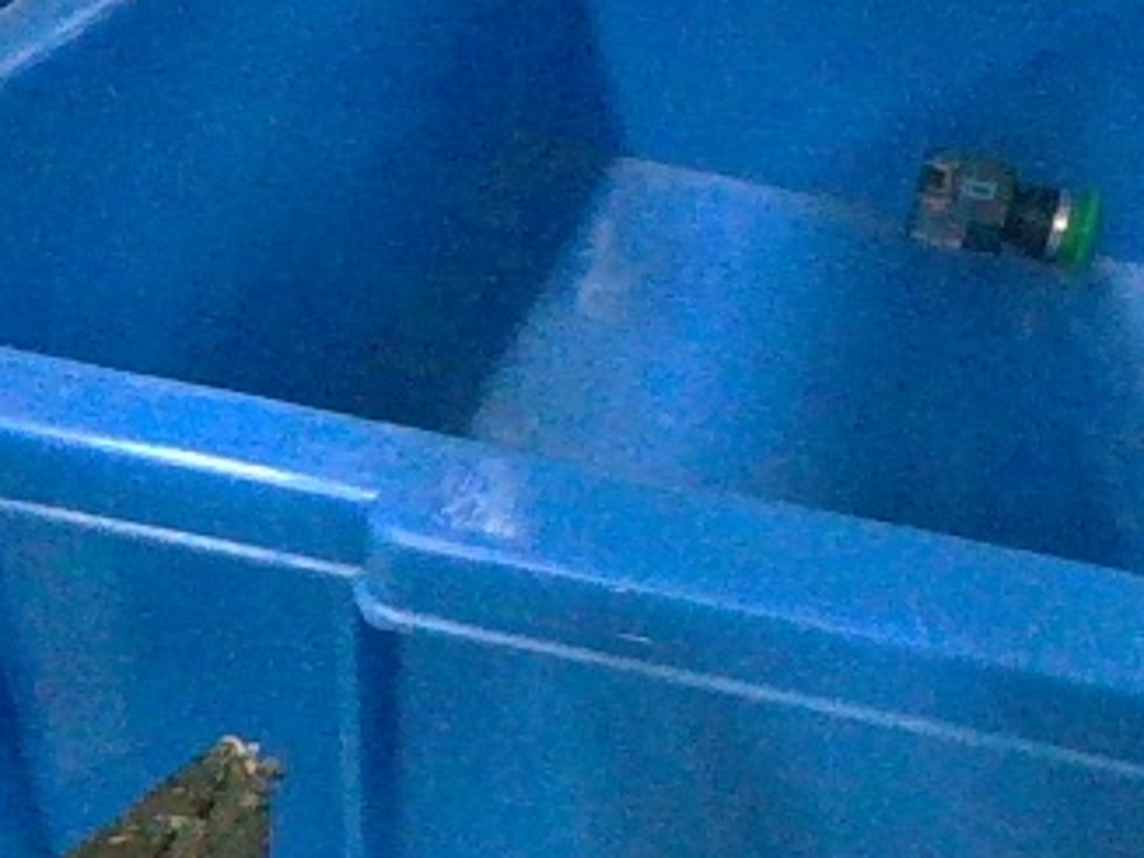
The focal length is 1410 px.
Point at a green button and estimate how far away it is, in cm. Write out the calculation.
Pixel: (1009, 218)
Endpoints: (919, 195), (1095, 224)
Span in the image = sqrt((1095 - 919)^2 + (224 - 195)^2) = 178 px
Physical span: about 7.7 cm
Depth = focal length * physical span / span in the image = 1410 * 7.7 / 178 = 61.0 cm
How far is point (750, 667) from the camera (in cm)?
17.0
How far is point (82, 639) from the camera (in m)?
0.210
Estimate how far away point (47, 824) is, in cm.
24.4
